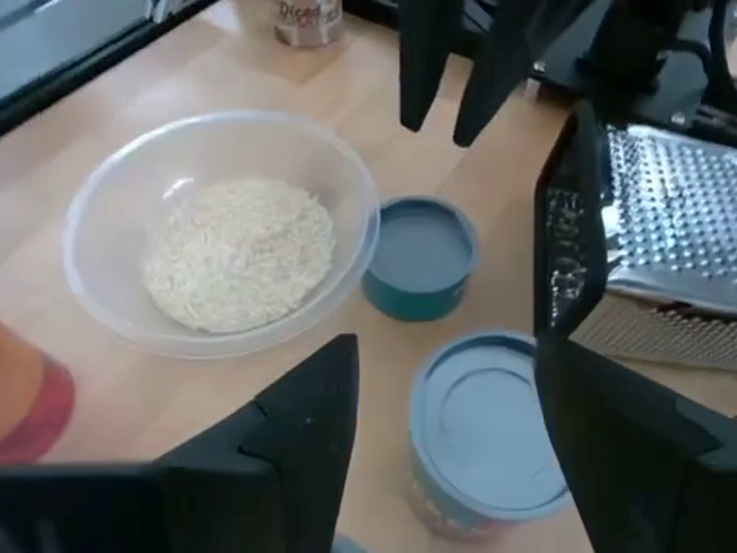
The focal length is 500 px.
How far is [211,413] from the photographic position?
25.2cm

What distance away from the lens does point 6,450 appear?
0.738ft

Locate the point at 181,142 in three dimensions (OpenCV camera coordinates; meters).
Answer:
(-0.107, -0.078, 0.296)

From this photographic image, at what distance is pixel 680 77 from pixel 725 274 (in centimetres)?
22.3

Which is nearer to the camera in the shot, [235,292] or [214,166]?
[235,292]

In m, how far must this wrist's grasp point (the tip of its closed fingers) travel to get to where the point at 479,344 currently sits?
0.08

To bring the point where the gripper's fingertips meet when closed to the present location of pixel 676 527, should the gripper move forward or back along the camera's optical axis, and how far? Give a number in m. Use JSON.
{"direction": "back", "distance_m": 0.049}

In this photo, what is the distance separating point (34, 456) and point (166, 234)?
127 millimetres

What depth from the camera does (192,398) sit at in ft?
0.84

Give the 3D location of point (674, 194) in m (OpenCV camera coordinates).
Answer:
(0.150, -0.040, 0.232)

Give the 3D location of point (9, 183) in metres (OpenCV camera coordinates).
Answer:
(-0.232, -0.060, 0.340)

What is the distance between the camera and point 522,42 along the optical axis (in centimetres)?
14.3

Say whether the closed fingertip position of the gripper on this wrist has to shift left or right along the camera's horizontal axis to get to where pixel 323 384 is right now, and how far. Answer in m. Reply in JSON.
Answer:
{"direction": "left", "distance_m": 0.026}

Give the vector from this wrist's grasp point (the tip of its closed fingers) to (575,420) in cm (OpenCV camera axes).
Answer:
(1.8, 0.8, -2.2)

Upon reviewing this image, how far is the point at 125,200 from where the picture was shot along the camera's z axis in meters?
0.29

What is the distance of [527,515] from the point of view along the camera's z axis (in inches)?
5.93

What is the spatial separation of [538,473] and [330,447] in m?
0.11

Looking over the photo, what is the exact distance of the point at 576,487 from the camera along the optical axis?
0.282ft

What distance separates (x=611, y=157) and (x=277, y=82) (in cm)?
26.5

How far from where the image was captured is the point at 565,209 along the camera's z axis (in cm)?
26.9

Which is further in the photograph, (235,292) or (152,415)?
(235,292)

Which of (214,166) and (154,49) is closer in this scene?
(214,166)

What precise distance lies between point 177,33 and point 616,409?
473 millimetres

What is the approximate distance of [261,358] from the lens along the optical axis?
0.27m

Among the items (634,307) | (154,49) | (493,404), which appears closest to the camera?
(493,404)

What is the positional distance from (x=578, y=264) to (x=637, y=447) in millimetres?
182

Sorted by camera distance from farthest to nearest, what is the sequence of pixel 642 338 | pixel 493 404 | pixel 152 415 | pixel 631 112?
1. pixel 631 112
2. pixel 152 415
3. pixel 642 338
4. pixel 493 404
